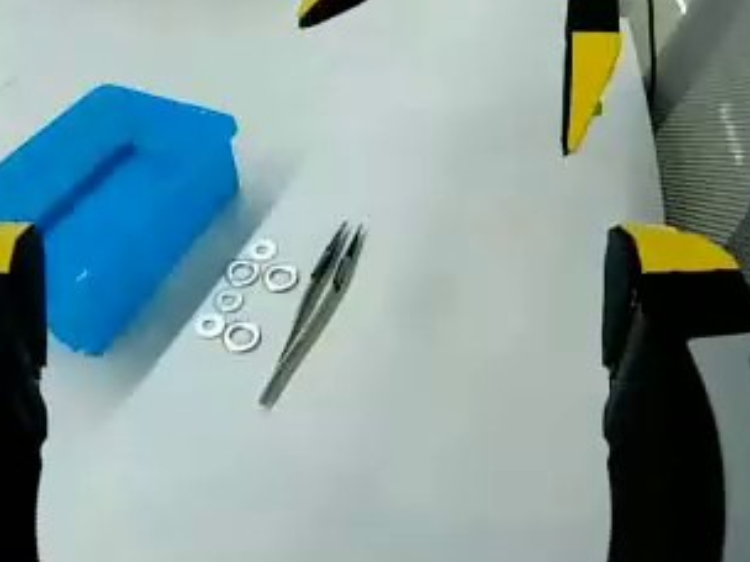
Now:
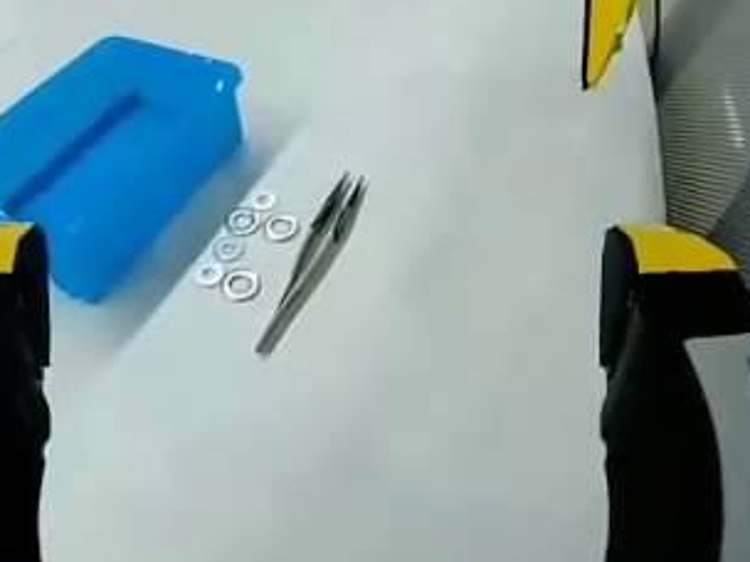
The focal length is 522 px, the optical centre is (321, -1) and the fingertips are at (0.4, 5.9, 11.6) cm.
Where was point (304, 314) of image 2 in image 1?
[306, 365]
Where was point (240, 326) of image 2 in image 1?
[243, 378]
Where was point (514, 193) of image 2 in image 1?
[509, 234]
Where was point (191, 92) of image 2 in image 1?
[186, 142]
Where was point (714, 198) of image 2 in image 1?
[715, 228]
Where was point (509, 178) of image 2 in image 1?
[504, 219]
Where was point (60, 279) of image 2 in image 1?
[58, 330]
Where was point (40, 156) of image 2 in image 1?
[36, 205]
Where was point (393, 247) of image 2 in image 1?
[391, 291]
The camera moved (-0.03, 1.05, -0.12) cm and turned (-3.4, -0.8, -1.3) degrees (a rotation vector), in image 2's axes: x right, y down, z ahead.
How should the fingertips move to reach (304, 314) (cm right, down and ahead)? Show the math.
Match in image 1: (306, 365)
Lens distortion: too large to triangulate
Estimated depth ≈ 21.0 cm
Right of the camera ≈ -0.8 cm
Down from the camera ≈ 14.6 cm
Offset = (right, down, depth) − fingertips = (-0.8, 14.6, 21.0) − (0.4, 5.9, 11.6) = (-1.2, 8.7, 9.4) cm
Between the fingers? no
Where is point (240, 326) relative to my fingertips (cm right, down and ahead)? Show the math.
Match in image 1: (243, 378)
Lens distortion: too large to triangulate
Estimated depth ≈ 20.5 cm
Right of the camera ≈ -3.8 cm
Down from the camera ≈ 15.1 cm
Offset = (right, down, depth) − fingertips = (-3.8, 15.1, 20.5) − (0.4, 5.9, 11.6) = (-4.2, 9.2, 8.9) cm
Between the fingers? no
